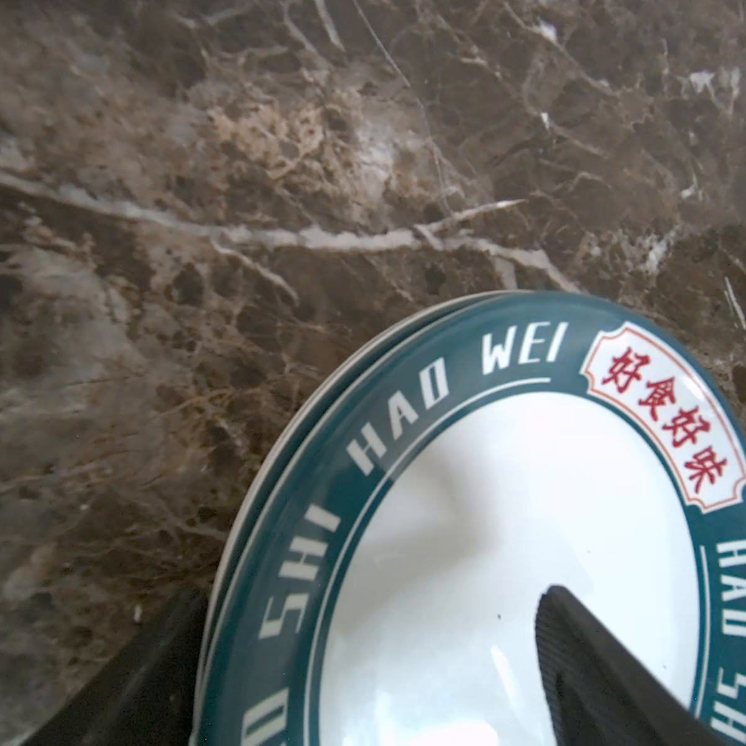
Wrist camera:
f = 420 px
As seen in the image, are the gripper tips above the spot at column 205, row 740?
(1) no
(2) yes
2
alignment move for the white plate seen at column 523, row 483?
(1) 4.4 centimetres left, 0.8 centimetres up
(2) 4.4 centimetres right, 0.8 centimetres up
2
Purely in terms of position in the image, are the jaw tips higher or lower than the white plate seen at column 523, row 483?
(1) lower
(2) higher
1
